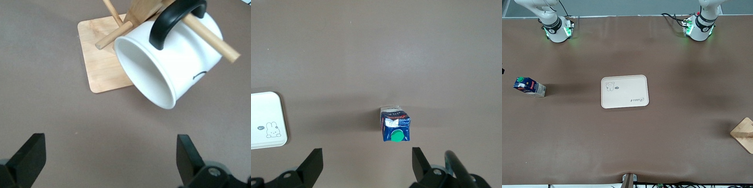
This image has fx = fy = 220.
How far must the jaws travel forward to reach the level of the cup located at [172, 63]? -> 1.9in
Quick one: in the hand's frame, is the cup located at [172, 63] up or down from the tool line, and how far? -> Up: 2.3in
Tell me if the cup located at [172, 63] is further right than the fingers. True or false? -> True
